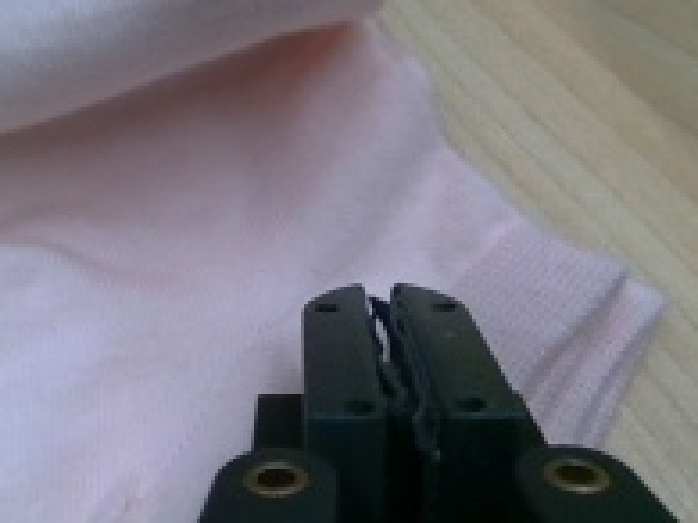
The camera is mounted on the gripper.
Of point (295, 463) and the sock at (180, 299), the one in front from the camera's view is point (295, 463).
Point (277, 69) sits 13.4 centimeters from the camera.
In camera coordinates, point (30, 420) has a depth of 10.7 centimeters.
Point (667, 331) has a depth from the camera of 12.6 centimeters.
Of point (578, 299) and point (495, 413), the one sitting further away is point (578, 299).
